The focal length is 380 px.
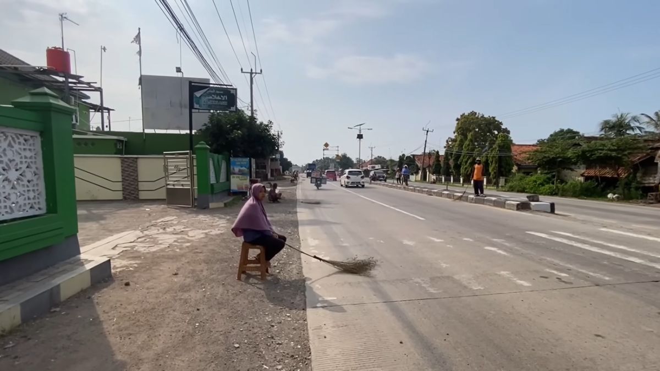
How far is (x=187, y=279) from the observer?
18.0ft

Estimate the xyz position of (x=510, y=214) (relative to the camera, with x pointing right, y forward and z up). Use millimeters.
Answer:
(6105, 12766, -976)

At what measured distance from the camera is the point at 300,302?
4.70 metres

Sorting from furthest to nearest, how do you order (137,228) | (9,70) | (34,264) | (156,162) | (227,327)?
(9,70), (156,162), (137,228), (34,264), (227,327)

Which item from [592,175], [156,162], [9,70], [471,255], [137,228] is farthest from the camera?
[592,175]

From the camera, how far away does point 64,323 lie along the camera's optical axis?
12.6 feet

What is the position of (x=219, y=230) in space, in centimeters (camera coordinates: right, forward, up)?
(-281, 957, -115)

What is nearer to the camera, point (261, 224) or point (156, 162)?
point (261, 224)

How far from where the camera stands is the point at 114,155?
16203mm

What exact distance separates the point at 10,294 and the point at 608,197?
28.3 m

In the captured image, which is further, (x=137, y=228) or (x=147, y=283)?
(x=137, y=228)

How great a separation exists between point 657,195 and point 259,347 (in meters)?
24.6

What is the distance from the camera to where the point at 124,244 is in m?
7.54

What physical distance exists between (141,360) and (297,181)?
140 ft

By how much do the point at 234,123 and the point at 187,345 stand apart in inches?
832

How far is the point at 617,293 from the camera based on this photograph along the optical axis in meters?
4.70

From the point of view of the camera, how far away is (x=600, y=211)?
14.7 meters

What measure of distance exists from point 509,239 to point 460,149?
46.2 meters

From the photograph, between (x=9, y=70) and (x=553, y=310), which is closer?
(x=553, y=310)

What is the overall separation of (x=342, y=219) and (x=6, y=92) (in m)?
22.5

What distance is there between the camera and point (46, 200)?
16.4ft

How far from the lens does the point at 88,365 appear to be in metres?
3.10

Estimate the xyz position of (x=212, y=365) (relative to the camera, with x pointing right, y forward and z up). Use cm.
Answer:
(-98, 315, -150)
